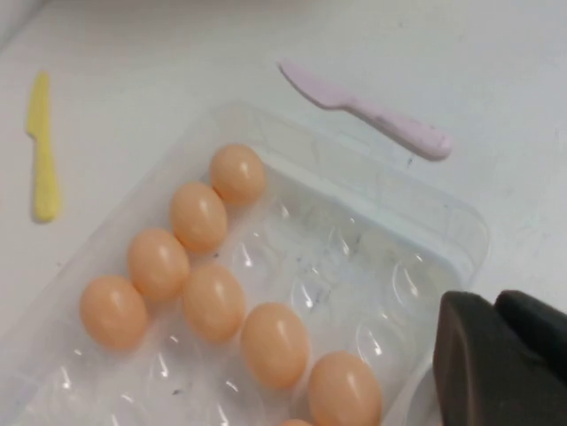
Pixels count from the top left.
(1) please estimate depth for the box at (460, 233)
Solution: about 39.6 cm
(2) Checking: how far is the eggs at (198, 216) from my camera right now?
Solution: about 39.9 cm
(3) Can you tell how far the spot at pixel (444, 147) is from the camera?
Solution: about 43.5 cm
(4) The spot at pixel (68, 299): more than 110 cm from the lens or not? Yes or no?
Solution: no
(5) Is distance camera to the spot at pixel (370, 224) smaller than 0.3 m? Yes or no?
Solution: no
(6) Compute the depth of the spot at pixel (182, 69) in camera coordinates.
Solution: about 54.7 cm
